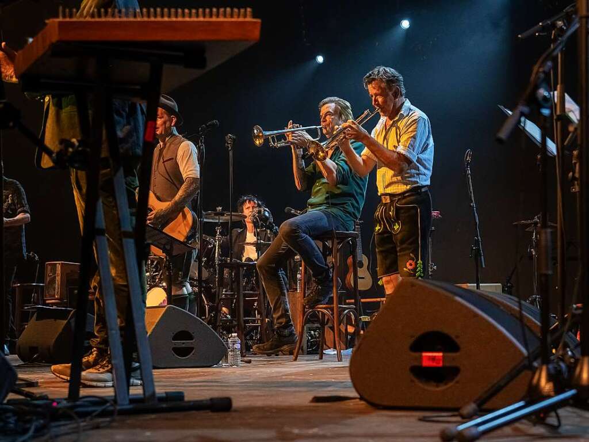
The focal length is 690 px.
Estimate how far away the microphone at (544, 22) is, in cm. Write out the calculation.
Edge pixels: (519, 39), (575, 6)
Physical span across the line of sight ≈ 20.5 cm
Span in the image = √((575 - 519)² + (39 - 6)²) = 65 px
Depth = focal length × physical span / span in the image = 690 × 20.5 / 65 = 217.6 cm
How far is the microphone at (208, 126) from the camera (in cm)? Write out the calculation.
Edge pixels: (197, 132), (219, 121)
Physical span across the line of sight ≈ 18.6 cm
Span in the image = √((219 - 197)² + (132 - 121)²) = 25 px
Depth = focal length × physical span / span in the image = 690 × 18.6 / 25 = 513.4 cm
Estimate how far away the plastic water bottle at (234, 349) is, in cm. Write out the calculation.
Edge pixels: (234, 333), (234, 367)
Physical span across the line of sight ≈ 22.5 cm
Span in the image = 367 - 333 = 34 px
Depth = focal length × physical span / span in the image = 690 × 22.5 / 34 = 456.6 cm
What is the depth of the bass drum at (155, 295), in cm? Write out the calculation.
Edge pixels: (146, 297), (167, 297)
Physical span across the line of sight ≈ 18.2 cm
Span in the image = 167 - 146 = 21 px
Depth = focal length × physical span / span in the image = 690 × 18.2 / 21 = 598.0 cm
